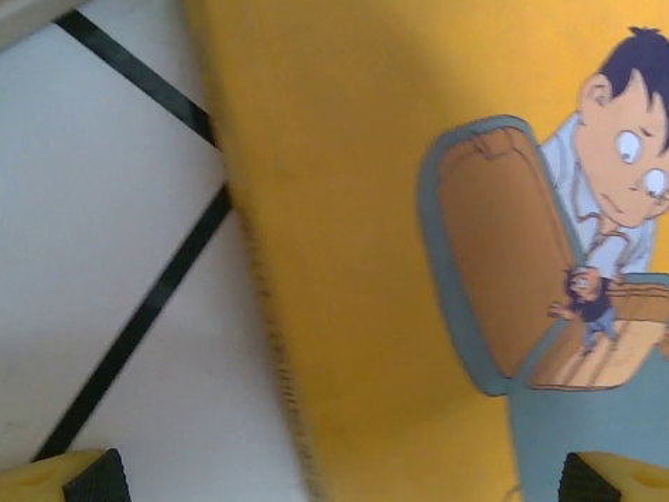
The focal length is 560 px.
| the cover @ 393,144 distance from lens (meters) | 0.099 |
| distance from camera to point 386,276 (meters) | 0.099 |
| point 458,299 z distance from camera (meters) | 0.106 |
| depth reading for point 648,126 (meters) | 0.126 |
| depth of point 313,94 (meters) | 0.093 |
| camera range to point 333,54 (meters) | 0.094 |
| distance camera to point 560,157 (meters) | 0.115 |
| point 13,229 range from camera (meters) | 0.084 |
